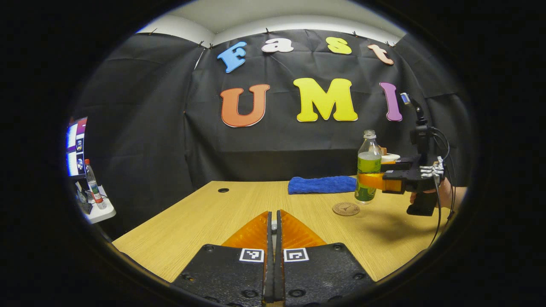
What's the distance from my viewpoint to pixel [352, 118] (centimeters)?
About 61.2 centimeters

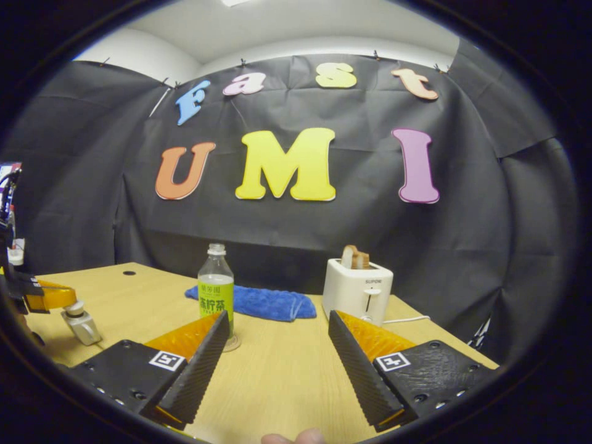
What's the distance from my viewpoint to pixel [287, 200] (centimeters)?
About 65.5 centimeters

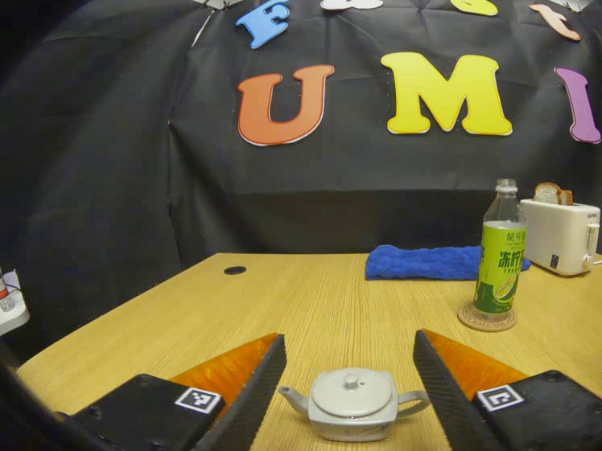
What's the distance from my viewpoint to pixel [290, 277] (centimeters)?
About 51.8 centimeters

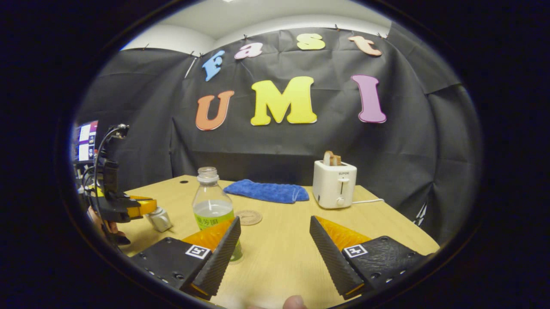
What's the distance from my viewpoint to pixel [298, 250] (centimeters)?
About 22.5 centimeters

